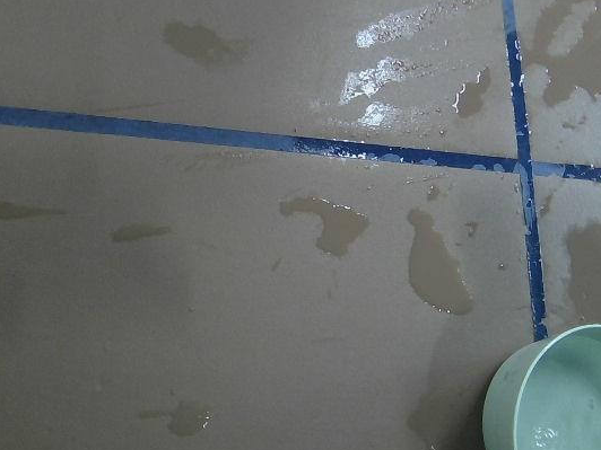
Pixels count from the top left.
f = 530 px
**Estimate the camera's range to the surface at (55,373). [millimetres]**
251 millimetres.

**From the camera, how far is the surface at (442,284) (millimetres)?**
316 millimetres.

**How far is the surface at (556,99) from where the picture was taken (millimetres)?**
366 millimetres.

**I'd like to know which is nearer the camera: the surface at (83,183) or the surface at (471,193).**
The surface at (83,183).

